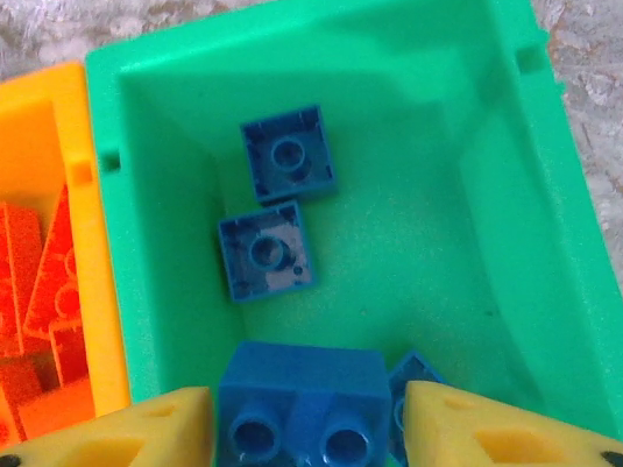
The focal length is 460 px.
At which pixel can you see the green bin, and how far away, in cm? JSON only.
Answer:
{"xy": [512, 223], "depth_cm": 13.3}

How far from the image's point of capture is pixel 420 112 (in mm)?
189

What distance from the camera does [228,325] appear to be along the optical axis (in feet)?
0.555

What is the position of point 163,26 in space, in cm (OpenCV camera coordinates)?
(-7.1, -9.9, 21.5)

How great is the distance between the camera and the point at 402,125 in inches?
7.47

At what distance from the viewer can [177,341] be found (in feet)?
0.403

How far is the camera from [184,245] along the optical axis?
0.144 m

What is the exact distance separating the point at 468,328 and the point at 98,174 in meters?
0.141

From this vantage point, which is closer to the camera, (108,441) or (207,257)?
(108,441)

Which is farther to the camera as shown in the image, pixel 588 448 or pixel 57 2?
pixel 57 2

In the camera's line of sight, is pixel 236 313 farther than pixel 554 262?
Yes

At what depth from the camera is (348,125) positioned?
191 millimetres

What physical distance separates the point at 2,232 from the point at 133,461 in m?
0.168

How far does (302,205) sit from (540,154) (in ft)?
0.329

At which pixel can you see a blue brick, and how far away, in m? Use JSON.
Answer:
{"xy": [303, 415], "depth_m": 0.087}

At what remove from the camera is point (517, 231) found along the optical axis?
13.1 centimetres

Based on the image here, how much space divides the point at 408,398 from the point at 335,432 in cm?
1.8

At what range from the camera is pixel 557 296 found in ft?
0.374

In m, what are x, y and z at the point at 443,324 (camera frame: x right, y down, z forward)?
(0.052, 0.036, 0.179)
